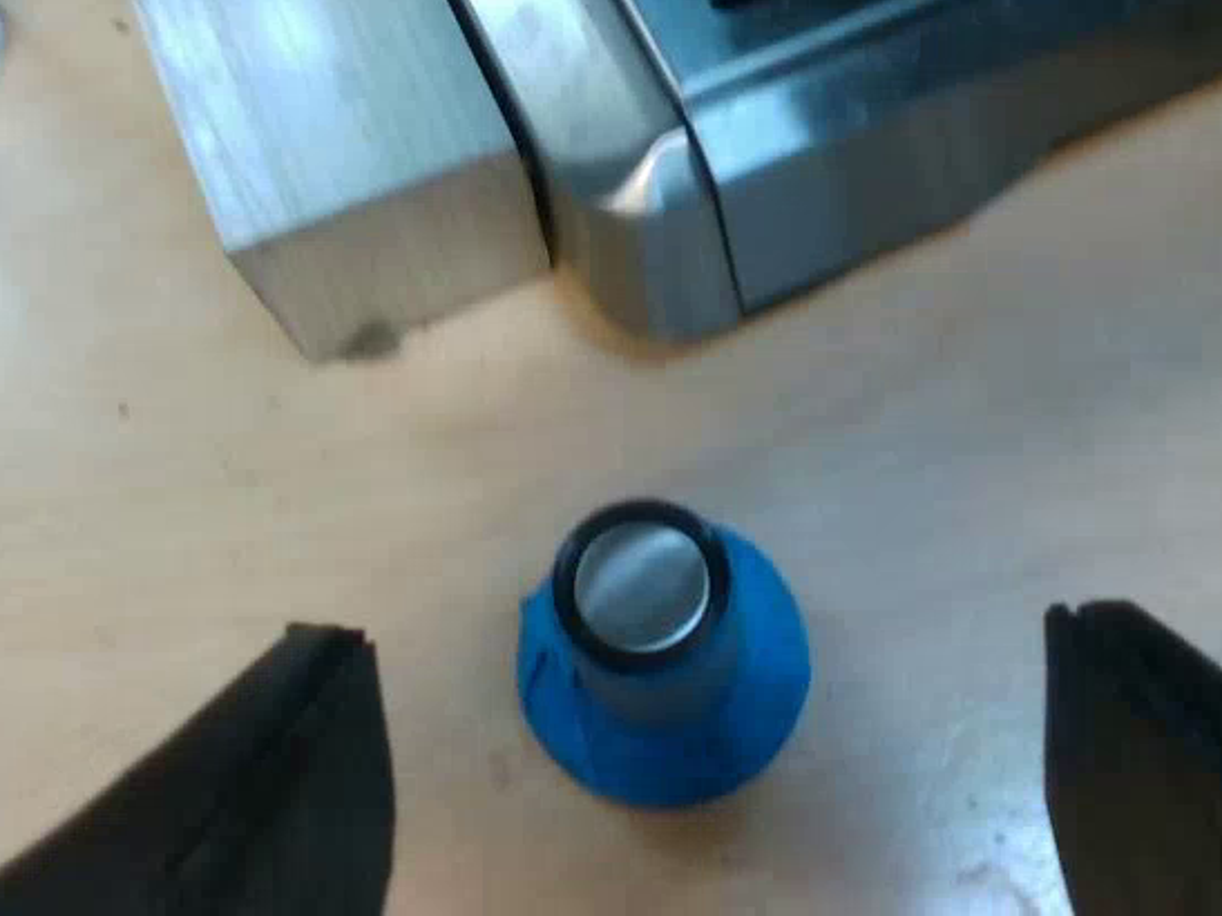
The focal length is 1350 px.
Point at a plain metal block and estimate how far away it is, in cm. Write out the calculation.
Position in the image: (309, 90)
Edge pixels: (176, 119), (455, 12)
Apparent span = √((455 - 176)² + (119 - 12)²) = 299 px
Real span ≈ 5.0 cm
Distance from the camera = focal length × real span / apparent span = 1350 × 5.0 / 299 = 22.6 cm
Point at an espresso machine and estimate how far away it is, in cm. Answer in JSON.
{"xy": [957, 45], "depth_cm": 22.7}
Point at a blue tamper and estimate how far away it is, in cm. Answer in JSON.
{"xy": [662, 660], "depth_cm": 17.7}
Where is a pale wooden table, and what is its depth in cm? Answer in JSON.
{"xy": [1024, 358], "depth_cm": 26.5}
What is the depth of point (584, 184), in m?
0.223
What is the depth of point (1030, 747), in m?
0.239
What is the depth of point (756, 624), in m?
0.230
